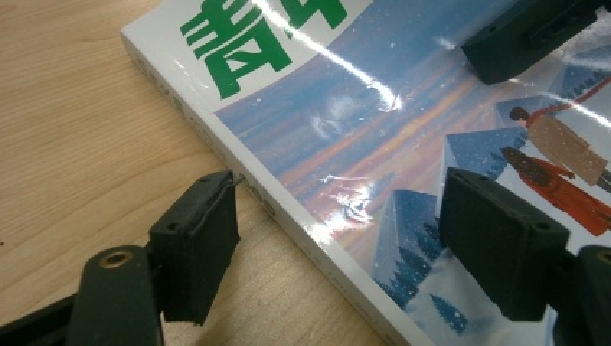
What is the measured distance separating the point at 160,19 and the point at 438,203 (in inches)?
5.95

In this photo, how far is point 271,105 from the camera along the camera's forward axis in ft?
0.42

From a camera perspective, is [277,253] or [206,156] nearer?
[277,253]

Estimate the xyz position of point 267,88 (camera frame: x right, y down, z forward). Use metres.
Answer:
(-0.016, -0.036, 0.133)

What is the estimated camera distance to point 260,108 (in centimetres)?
12.6

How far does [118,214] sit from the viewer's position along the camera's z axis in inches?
4.40

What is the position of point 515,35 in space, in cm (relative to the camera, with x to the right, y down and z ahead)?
(8.3, -5.4, 12.2)

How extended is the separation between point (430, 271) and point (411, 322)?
0.051 ft

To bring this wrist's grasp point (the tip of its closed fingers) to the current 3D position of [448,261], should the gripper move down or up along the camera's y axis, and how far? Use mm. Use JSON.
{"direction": "down", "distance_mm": 18}

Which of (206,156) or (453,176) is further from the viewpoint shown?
(206,156)

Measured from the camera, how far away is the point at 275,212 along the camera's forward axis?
0.11m

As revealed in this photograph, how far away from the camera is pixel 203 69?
136 millimetres

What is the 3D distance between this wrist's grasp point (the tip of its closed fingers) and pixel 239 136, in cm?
4.1

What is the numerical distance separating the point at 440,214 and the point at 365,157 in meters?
0.04

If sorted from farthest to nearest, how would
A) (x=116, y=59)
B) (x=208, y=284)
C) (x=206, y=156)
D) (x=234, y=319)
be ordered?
(x=116, y=59) → (x=206, y=156) → (x=234, y=319) → (x=208, y=284)

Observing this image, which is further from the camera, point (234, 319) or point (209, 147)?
point (209, 147)

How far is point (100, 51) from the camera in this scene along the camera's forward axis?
16.2 cm

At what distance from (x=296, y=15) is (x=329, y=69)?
1.43 inches

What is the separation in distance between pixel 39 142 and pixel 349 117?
12.5 centimetres

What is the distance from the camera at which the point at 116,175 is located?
0.12 metres

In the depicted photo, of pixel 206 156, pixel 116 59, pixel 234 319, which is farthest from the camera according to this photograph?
pixel 116 59

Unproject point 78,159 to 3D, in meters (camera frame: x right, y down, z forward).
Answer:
(-0.090, -0.005, 0.123)

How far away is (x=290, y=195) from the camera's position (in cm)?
10.7

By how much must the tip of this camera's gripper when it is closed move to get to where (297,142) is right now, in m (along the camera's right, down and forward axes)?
(-0.014, -0.018, 0.007)

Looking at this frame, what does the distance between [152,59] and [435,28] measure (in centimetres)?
12.7

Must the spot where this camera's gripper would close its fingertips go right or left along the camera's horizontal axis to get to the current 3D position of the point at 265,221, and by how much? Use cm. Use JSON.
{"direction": "left", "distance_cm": 2.5}

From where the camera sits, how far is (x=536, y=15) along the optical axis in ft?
0.38
